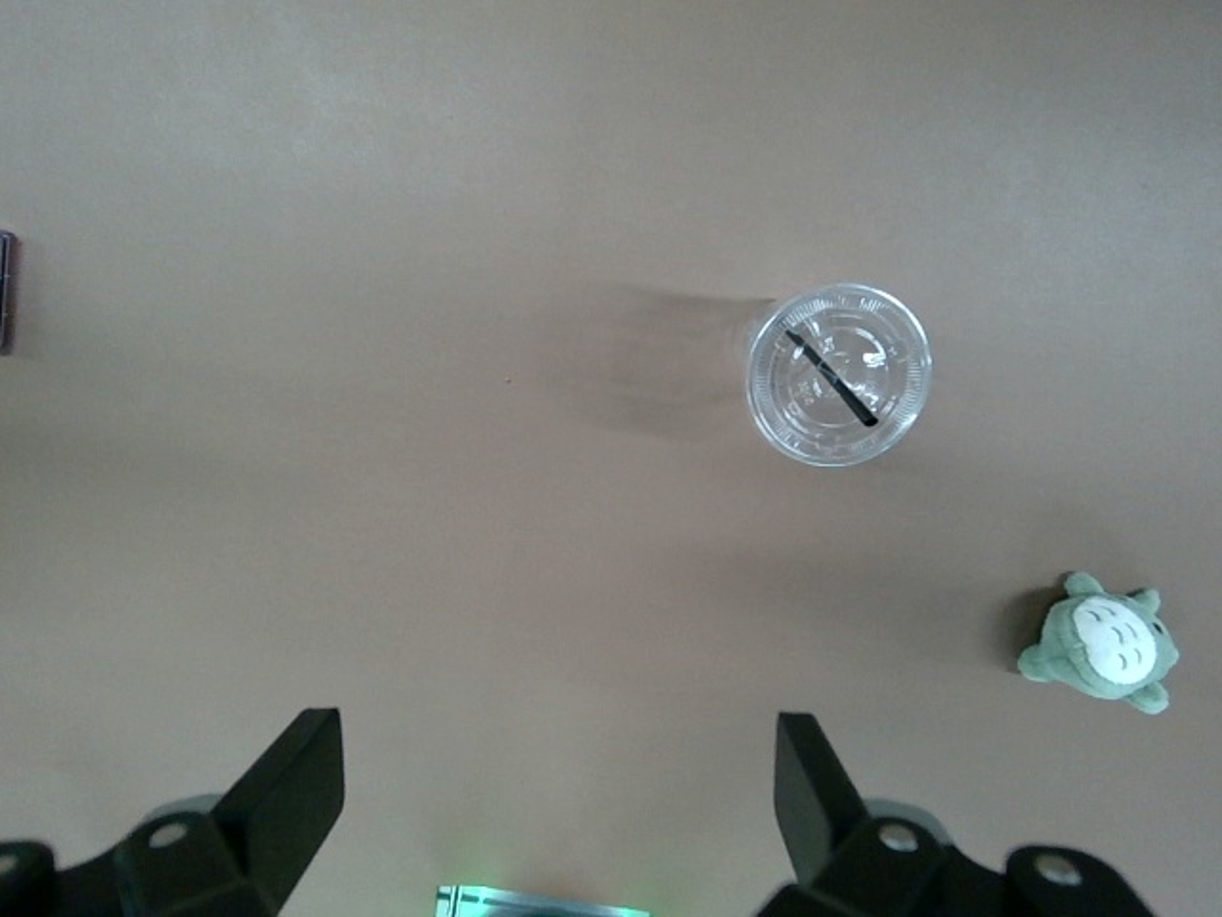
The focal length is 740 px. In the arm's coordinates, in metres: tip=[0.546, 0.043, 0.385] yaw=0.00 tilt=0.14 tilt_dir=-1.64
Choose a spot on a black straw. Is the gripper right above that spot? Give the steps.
Black straw: pixel (842, 390)
Where the gripper would land: (600, 408)
Gap right in the picture ~ 0.126 m
Gap up in the picture ~ 0.038 m
Picture right, in the arm's axes = (cos(yaw), sin(yaw)) = (cos(0.00), sin(0.00)) = (1.000, 0.000)
Picture up, in the arm's axes = (-sin(yaw), cos(yaw)) = (0.000, 1.000)
Move = gap right * picture right + gap up * picture up = 0.126 * (1.000, 0.000) + 0.038 * (0.000, 1.000) = (0.126, 0.038) m
Goal = tip + move = (0.546, 0.043) + (0.126, 0.038) = (0.672, 0.081) m
Distance to move = sqrt(0.126**2 + 0.038**2) = 0.132 m
Lined up (within 0.02 m)? 0.132 >= 0.02, so no
